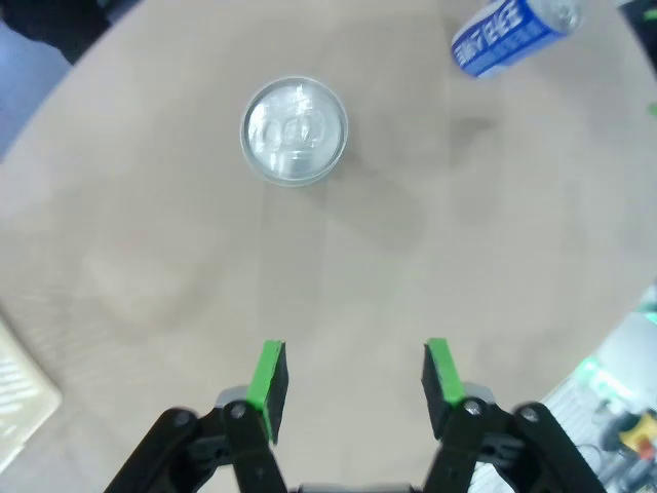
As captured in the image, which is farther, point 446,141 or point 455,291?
point 455,291

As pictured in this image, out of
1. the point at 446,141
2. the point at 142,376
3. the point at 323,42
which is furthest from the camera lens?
the point at 142,376

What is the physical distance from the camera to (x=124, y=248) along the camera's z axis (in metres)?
0.306

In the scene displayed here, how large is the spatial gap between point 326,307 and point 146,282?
0.549ft

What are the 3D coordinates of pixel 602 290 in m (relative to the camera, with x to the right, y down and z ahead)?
(0.315, 0.042, 0.343)

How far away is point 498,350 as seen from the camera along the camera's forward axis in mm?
345

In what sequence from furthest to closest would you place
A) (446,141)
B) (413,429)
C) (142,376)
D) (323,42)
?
(413,429) → (142,376) → (446,141) → (323,42)

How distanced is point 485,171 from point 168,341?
13.13 inches

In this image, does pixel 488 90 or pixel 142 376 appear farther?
pixel 142 376

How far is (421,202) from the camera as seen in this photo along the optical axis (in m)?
0.315

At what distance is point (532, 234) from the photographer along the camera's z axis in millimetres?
326

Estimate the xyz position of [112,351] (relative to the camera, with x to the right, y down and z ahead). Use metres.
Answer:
(-0.216, 0.099, 0.323)

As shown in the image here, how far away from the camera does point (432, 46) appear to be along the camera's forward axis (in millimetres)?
291

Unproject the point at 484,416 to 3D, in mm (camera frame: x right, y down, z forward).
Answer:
(44, 46, 91)

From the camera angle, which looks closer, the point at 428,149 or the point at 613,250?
the point at 428,149

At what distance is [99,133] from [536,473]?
1.244ft

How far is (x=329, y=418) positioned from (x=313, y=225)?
192mm

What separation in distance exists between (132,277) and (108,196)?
0.078 metres

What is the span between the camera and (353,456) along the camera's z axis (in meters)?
0.357

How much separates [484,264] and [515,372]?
0.132m

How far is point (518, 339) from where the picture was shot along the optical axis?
13.58 inches

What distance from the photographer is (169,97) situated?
28.6 cm

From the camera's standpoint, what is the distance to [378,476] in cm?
36.5
